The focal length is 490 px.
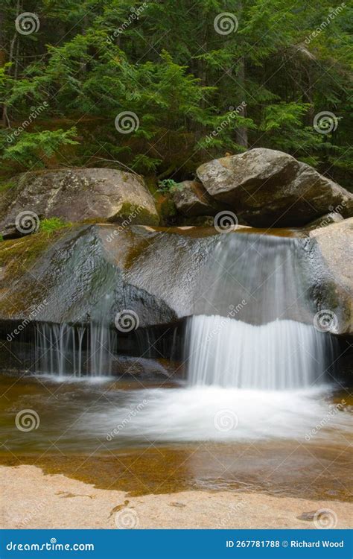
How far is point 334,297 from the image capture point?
7402mm

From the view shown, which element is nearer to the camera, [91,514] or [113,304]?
[91,514]

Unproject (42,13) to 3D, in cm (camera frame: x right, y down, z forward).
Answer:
(-354, -705, 1288)

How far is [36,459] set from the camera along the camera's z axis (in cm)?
446

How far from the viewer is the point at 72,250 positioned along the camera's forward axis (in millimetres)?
8555

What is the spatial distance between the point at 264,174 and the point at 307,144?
401 centimetres

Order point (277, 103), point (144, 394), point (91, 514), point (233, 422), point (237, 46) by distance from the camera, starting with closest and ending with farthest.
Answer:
point (91, 514) → point (233, 422) → point (144, 394) → point (237, 46) → point (277, 103)

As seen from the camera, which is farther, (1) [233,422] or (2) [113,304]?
(2) [113,304]

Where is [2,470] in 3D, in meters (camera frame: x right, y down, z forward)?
(-1.46, 1.60, 4.08)

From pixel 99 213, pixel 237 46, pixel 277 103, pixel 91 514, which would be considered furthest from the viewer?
pixel 277 103

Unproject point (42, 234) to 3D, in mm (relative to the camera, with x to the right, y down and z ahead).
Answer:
(-2492, -840, 9062)

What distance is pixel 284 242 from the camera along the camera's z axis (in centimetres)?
810

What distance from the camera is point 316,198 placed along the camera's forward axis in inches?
406

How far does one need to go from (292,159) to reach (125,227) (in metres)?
3.74

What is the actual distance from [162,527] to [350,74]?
14143 millimetres

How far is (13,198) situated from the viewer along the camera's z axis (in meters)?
10.5

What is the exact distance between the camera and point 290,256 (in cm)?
801

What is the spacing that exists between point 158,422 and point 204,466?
1.57 m

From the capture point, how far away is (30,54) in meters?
15.0

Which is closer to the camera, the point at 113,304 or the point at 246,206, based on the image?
the point at 113,304

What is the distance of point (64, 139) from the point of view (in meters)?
9.72

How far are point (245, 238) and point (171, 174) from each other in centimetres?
481

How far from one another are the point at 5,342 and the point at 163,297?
2.98 metres
